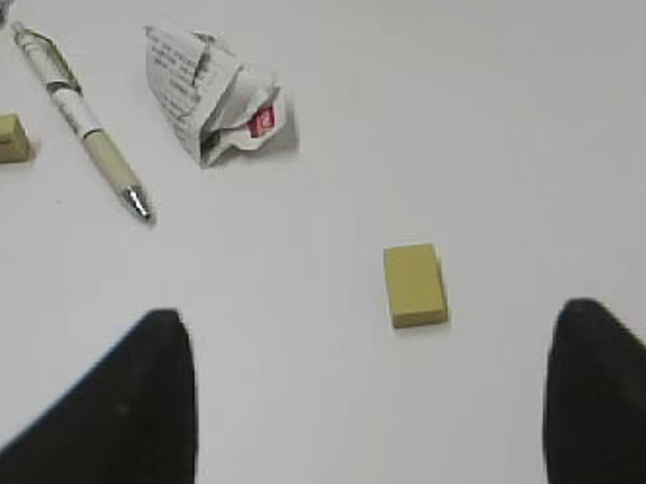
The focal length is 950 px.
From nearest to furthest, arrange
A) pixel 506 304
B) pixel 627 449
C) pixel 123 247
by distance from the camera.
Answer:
1. pixel 627 449
2. pixel 506 304
3. pixel 123 247

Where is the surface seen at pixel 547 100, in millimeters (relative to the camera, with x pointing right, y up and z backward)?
(106, 67, -442)

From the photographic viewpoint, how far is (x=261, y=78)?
436 mm

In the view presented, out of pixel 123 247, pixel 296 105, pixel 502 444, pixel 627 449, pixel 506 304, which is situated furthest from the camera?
pixel 296 105

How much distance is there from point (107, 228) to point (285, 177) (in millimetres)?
79

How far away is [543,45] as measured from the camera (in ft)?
1.516

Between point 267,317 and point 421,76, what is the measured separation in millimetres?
147

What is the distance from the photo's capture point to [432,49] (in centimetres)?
46.6

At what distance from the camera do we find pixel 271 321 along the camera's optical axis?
0.386 m

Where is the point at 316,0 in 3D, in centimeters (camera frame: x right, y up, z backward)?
(-0.4, 12.6, -49.1)

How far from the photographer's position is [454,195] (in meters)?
0.414

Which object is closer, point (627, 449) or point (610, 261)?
point (627, 449)

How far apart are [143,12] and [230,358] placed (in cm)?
20.9

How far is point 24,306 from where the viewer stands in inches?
15.70

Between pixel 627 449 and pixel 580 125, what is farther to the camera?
pixel 580 125

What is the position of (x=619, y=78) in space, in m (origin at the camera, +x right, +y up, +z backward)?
(0.142, 0.078, -0.446)

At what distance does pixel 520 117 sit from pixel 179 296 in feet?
0.572

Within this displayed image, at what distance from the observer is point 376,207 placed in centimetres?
41.4

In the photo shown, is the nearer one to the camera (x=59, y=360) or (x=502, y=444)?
(x=502, y=444)

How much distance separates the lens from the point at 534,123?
0.435 metres

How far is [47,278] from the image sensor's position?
1.332ft

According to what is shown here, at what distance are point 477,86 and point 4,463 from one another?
0.388m

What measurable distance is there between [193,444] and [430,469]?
0.240m
